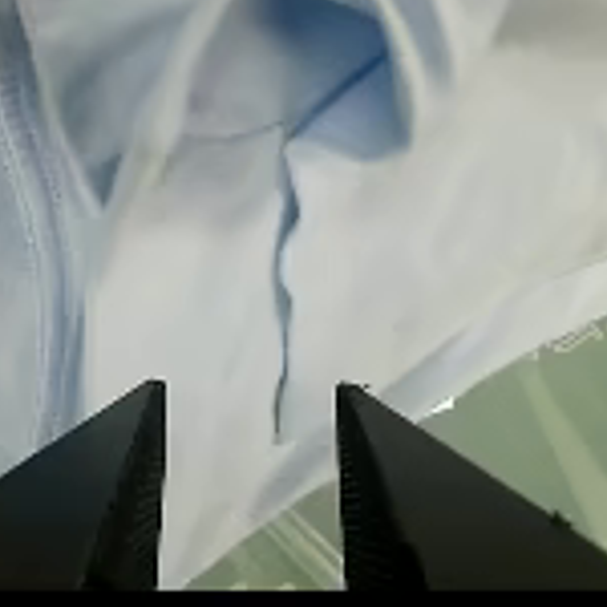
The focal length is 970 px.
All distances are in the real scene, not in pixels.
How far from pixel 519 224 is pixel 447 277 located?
0.03m

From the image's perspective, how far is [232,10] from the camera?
0.23 meters

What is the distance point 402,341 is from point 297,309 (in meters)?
0.05

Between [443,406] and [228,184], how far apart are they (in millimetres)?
126

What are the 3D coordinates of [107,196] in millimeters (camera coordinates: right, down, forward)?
(-47, -26, 233)

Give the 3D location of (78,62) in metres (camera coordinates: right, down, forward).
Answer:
(-0.051, -0.055, 0.216)

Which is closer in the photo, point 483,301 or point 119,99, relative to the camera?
point 119,99

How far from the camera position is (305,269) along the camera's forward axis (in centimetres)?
27.8

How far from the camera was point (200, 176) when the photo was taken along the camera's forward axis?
25.0 cm

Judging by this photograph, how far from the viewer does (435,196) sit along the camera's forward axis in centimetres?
29.7

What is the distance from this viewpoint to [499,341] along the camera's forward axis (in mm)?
342

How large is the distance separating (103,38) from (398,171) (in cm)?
10.2

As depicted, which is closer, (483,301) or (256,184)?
(256,184)

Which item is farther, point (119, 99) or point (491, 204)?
point (491, 204)

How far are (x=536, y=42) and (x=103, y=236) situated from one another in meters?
0.15

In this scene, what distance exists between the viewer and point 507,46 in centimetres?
28.9

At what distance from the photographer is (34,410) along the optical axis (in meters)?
0.24

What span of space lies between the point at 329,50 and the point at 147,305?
8.2 centimetres

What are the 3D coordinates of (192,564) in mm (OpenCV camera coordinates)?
(-34, 79, 297)

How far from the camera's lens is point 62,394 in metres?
0.25

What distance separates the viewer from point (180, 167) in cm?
24.5
